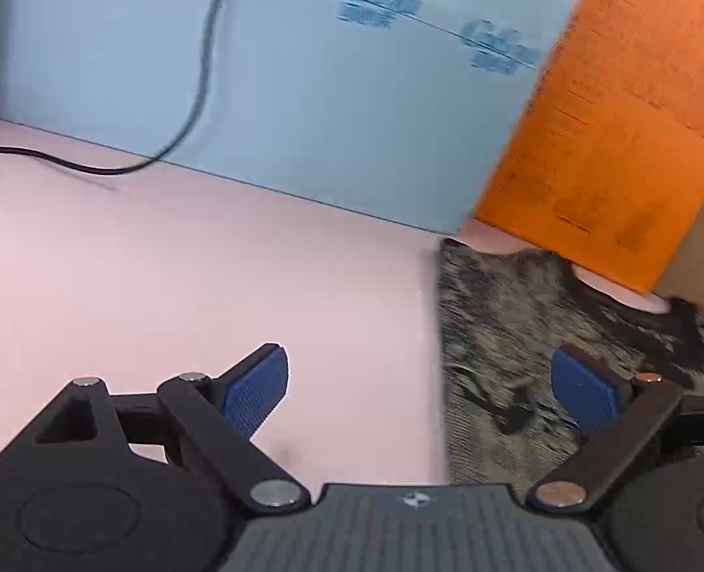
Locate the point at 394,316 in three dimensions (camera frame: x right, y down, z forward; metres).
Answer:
(0.023, 0.017, 0.265)

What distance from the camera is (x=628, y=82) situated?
0.32m

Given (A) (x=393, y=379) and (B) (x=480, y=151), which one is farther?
(B) (x=480, y=151)

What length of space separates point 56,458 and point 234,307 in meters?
0.17

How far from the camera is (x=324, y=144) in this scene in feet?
1.03

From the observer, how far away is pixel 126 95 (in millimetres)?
280

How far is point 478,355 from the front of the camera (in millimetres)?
257

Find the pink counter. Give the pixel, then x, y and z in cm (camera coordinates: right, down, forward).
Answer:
(156, 280), at (-9.6, -0.1, 22.5)

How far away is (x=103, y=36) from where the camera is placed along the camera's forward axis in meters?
0.25

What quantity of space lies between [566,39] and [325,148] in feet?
0.69

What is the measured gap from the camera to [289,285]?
25.8 cm

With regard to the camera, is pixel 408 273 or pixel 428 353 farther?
pixel 408 273

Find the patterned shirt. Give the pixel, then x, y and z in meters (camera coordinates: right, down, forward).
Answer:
(501, 332), at (0.089, 0.029, 0.282)

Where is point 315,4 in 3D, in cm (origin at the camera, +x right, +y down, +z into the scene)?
(-2.6, -16.7, 25.6)

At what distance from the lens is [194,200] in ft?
0.95

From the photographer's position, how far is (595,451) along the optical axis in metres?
0.07

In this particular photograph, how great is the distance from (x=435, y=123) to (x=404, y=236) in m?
0.08

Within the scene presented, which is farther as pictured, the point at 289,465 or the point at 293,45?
the point at 293,45

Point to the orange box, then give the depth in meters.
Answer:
(630,104), 0.328 meters

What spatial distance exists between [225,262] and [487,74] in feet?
0.67
